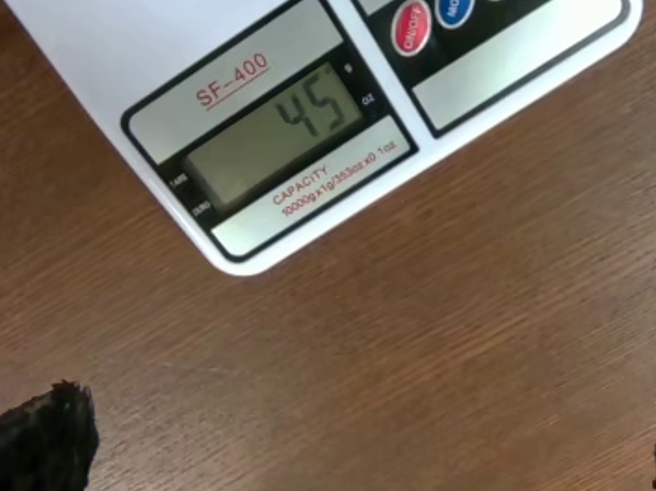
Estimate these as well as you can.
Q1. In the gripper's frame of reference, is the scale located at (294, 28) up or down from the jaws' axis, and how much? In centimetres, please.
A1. 4.5 centimetres up

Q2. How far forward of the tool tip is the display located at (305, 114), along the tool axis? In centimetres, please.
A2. 10.0 centimetres

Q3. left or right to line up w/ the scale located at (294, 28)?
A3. left

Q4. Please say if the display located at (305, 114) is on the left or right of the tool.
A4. left

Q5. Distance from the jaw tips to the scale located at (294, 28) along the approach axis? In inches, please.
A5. 4.0 inches

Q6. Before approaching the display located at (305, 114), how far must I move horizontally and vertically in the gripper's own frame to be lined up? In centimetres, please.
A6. 2.3 centimetres to the left, 2.1 centimetres up

